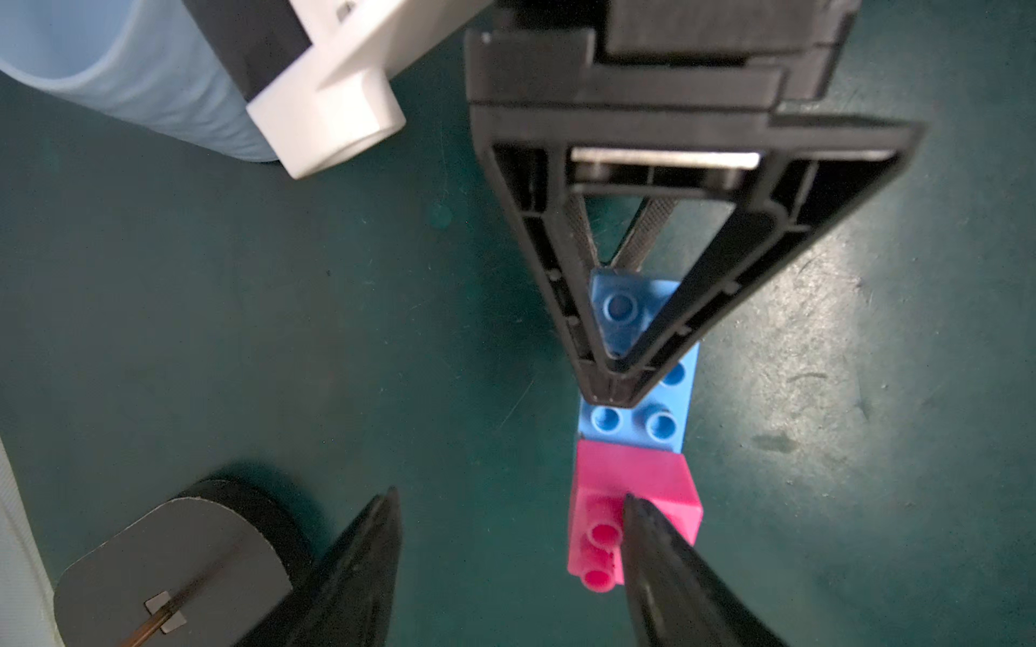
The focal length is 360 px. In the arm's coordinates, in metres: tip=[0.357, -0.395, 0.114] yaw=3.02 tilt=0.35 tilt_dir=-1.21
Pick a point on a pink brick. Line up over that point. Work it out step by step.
Pink brick: at (617, 470)
Spot straight below the gripper: (545, 384)
Gap right in the picture: about 0.027 m
Gap up in the picture: about 0.009 m (as if seen from straight overhead; perspective puts the point's pixel below the landing spot)
Picture right, in the arm's axes = (cos(yaw), sin(yaw)) = (cos(3.02), sin(3.02)) = (-0.993, 0.121)
Picture up, in the arm's axes = (-sin(yaw), cos(yaw)) = (-0.121, -0.993)
Move = gap right * picture right + gap up * picture up = 0.027 * (-0.993, 0.121) + 0.009 * (-0.121, -0.993) = (-0.028, -0.006) m
Target = tip + move = (0.357, -0.395) + (-0.028, -0.006) = (0.329, -0.401) m
Length of the move = sqrt((-0.028)^2 + (-0.006)^2) = 0.029 m
Lined up before the move (within 0.02 m)? 0.029 >= 0.02, so no
